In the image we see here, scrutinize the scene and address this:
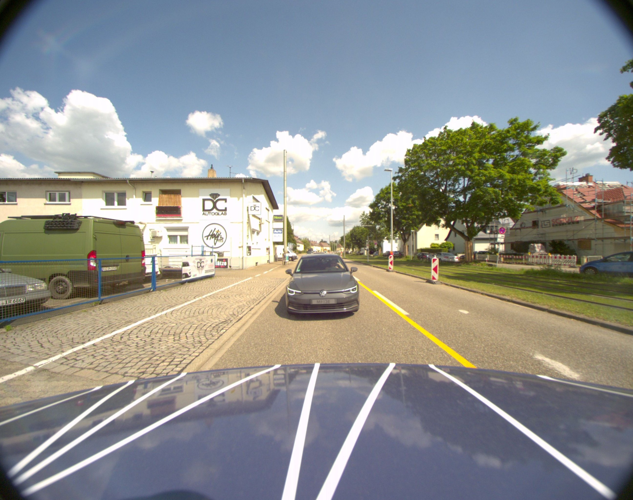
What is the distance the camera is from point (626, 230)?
846 inches

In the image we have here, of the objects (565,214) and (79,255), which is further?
(565,214)

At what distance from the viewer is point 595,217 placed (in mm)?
23375

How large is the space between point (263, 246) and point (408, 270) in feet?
46.6

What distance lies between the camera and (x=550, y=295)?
8211 millimetres

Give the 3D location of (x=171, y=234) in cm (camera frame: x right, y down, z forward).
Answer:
(-1189, -151, 1810)

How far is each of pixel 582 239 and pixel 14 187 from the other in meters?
53.3

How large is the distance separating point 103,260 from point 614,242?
3914 centimetres

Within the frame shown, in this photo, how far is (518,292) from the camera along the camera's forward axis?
868 centimetres

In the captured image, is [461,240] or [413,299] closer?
[413,299]

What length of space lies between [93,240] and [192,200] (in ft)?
39.9

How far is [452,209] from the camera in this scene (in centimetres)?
2541

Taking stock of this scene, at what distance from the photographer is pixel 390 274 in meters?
15.6

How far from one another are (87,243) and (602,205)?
39.5 meters

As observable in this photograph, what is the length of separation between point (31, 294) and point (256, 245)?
16135mm

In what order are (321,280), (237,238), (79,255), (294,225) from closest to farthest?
(321,280) < (79,255) < (237,238) < (294,225)

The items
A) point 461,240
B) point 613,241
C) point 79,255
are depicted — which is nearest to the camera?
point 79,255

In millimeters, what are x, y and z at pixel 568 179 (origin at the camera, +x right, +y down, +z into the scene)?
(28631, -8292, 25427)

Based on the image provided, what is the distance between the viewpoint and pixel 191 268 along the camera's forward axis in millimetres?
10270

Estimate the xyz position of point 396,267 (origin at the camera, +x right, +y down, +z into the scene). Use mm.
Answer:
(7670, 1426, 21632)

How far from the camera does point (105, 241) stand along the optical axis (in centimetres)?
720

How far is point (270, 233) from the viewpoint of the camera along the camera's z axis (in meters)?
26.9

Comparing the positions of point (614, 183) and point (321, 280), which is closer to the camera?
point (321, 280)
